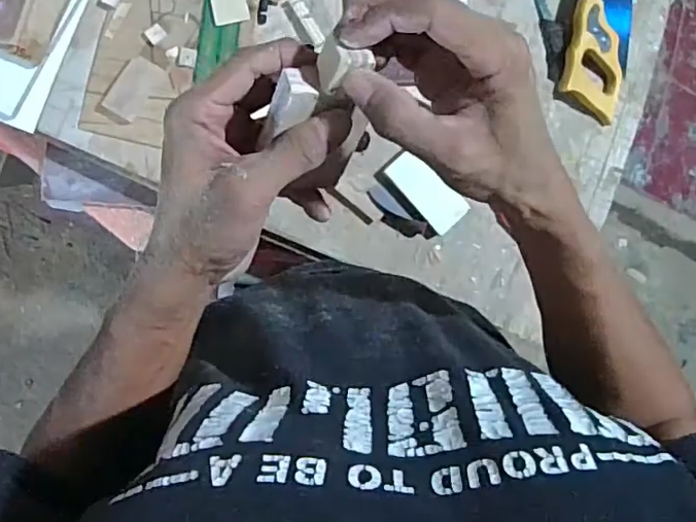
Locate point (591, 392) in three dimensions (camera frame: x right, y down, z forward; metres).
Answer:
(0.158, 0.087, 0.385)

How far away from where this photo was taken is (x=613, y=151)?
0.78 meters

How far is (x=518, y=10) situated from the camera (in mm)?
748

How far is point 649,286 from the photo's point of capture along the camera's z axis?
1.58 metres

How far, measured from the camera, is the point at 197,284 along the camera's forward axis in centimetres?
32.7

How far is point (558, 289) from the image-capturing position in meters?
0.35

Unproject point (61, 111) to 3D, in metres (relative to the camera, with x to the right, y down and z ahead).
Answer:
(-0.337, -0.174, 0.681)

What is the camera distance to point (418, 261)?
2.487ft

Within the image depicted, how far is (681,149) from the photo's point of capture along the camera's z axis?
1446mm

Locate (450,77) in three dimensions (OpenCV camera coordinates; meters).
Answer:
(0.055, -0.096, 0.324)

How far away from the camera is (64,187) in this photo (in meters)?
0.75

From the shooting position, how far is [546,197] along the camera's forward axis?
0.31 m
